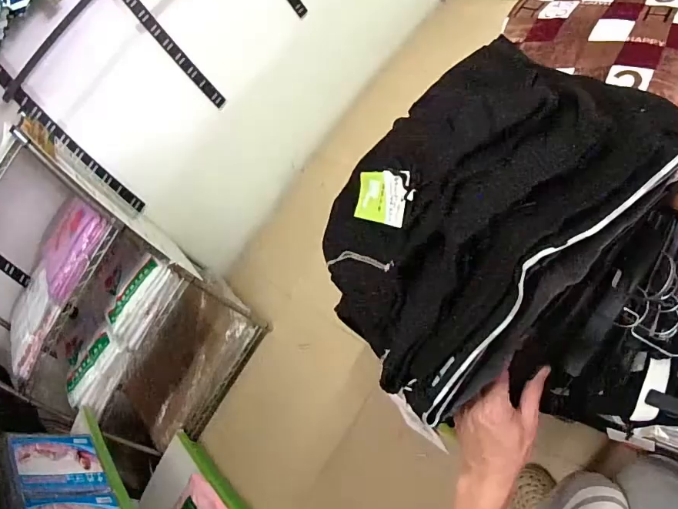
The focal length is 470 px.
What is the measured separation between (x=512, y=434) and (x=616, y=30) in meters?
0.76

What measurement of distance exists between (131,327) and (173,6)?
3.806 ft

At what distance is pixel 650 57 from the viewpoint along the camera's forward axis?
0.63m

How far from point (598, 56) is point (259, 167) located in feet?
5.06

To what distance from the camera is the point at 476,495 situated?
1.357ft

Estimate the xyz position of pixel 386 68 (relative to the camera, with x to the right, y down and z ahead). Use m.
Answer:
(0.221, -0.950, 2.301)

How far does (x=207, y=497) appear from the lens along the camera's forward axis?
136.6cm

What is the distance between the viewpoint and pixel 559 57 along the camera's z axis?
0.77 metres

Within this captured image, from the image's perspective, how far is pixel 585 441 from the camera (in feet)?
3.75

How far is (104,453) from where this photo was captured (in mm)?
1171

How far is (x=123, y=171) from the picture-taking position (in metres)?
1.81

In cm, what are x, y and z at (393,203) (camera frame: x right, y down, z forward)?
(7.4, -6.8, 62.9)

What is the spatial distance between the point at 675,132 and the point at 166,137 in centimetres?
184.3

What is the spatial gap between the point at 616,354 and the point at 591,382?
0.162ft

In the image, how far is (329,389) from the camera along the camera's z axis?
1832 millimetres

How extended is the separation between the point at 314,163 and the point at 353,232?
1479 millimetres

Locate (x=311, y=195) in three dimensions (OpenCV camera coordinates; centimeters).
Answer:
(-12.7, -25.7, 212.1)

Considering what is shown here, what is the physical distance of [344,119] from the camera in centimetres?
223.1
